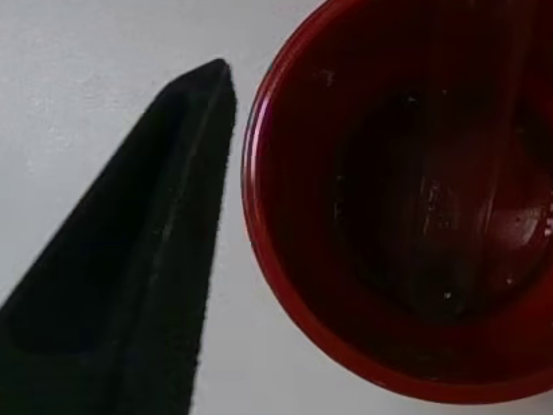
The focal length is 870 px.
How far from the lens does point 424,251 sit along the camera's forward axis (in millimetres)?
238

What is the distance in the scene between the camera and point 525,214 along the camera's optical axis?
236mm

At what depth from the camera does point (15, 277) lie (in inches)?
10.26

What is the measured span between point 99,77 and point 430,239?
107 mm

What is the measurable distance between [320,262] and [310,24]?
0.184 ft

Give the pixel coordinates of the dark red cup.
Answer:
(466, 179)

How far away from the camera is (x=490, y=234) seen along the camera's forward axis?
238 millimetres

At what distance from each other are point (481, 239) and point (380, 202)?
30 mm

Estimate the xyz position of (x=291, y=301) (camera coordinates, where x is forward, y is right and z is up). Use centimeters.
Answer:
(16.0, 0.4, -1.7)

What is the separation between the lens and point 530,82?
20.5 cm

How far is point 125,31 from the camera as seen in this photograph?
0.857 feet

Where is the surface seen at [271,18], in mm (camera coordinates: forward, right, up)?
(256, -1, 56)

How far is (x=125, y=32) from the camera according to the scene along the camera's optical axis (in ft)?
0.857

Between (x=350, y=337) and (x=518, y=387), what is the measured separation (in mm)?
33

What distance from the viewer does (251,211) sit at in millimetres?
160
